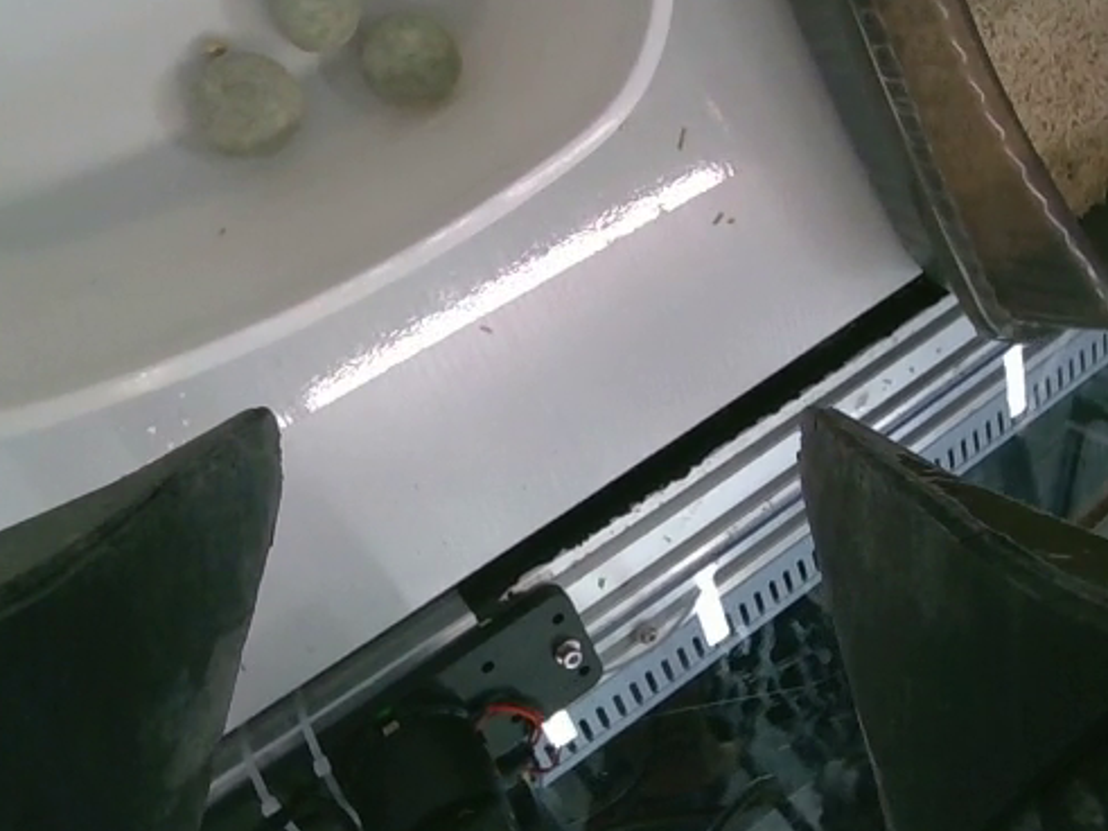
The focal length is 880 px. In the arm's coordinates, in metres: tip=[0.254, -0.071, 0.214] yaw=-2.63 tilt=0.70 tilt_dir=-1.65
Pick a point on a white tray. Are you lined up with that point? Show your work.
White tray: at (39, 260)
Going straight down, the gripper lands at: (349, 256)
Gap right in the picture: about -0.088 m
Gap up in the picture: about -0.004 m
Picture right, in the arm's axes = (cos(yaw), sin(yaw)) = (cos(-2.63), sin(-2.63)) = (-0.872, -0.490)
Picture up, in the arm's axes = (-sin(yaw), cos(yaw)) = (0.490, -0.872)
Move = gap right * picture right + gap up * picture up = -0.088 * (-0.872, -0.490) + (-0.004) * (0.490, -0.872) = (0.075, 0.047) m
Target = tip + move = (0.254, -0.071) + (0.075, 0.047) = (0.329, -0.024) m
Length of the move = sqrt(0.075^2 + 0.047^2) = 0.089 m
Lined up (within 0.02 m)? 0.089 >= 0.02, so no
